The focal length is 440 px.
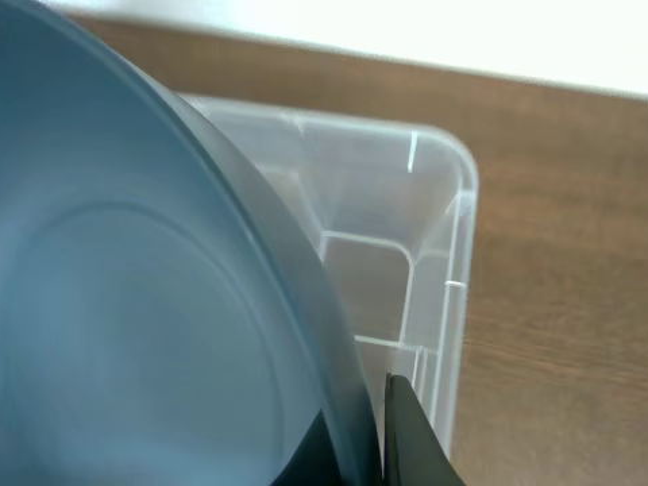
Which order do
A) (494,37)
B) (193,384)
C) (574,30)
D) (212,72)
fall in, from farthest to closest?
(212,72) → (494,37) → (574,30) → (193,384)

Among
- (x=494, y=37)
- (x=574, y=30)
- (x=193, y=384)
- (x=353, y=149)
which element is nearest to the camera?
(x=193, y=384)

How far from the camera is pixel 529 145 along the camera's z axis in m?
0.351

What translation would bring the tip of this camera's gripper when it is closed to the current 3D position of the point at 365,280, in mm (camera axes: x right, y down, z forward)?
(23, -7, 229)

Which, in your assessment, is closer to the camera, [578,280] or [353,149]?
[353,149]

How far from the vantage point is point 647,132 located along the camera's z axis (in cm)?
34.4

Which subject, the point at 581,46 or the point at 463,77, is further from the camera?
the point at 463,77

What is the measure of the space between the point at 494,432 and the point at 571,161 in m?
0.221

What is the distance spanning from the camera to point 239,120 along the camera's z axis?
22.6cm

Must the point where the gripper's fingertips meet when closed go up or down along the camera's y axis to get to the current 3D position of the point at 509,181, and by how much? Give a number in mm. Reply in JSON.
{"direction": "up", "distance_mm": 84}

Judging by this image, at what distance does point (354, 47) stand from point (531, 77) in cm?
15.9

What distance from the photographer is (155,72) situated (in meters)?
0.408

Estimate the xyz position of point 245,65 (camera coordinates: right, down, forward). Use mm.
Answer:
(-71, -161, 402)

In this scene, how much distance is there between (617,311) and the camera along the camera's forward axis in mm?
302

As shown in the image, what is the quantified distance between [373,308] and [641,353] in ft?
0.634

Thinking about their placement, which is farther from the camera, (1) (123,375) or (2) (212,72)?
(2) (212,72)

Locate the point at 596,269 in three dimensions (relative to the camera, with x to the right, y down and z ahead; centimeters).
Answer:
(20.5, 2.0, 31.3)

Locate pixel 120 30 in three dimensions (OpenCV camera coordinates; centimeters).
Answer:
(-19.1, -20.1, 42.8)

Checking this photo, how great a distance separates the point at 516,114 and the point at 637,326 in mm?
192

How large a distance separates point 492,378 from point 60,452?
0.825ft

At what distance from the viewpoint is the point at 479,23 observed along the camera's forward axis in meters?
0.335

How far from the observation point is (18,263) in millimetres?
154

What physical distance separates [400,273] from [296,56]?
0.223 m

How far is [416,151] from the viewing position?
0.697 ft

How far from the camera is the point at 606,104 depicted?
356 mm

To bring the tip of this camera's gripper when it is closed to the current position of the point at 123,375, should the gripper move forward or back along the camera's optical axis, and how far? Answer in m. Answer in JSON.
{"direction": "forward", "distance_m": 0.055}

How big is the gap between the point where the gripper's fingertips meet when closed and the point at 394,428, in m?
0.028
